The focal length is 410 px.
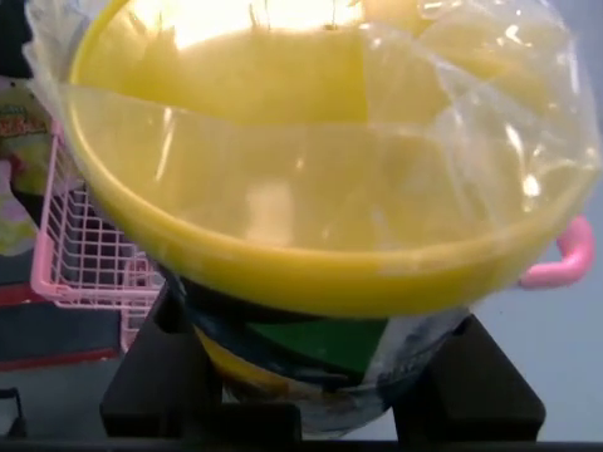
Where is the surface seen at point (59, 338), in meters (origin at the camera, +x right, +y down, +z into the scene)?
(-0.589, 0.274, 0.960)

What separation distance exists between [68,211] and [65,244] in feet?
0.149

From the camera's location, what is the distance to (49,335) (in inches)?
37.68

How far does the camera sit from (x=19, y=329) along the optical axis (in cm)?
94.7

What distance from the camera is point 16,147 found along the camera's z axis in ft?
2.050

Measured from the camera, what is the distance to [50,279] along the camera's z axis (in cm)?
47.9

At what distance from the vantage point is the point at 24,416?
93.7cm

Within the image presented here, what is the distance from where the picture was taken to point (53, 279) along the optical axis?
491 millimetres

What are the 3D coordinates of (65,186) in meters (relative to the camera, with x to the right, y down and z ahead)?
(-0.323, -0.054, 0.542)

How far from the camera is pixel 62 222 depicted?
523 mm

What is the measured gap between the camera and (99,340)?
0.977 metres
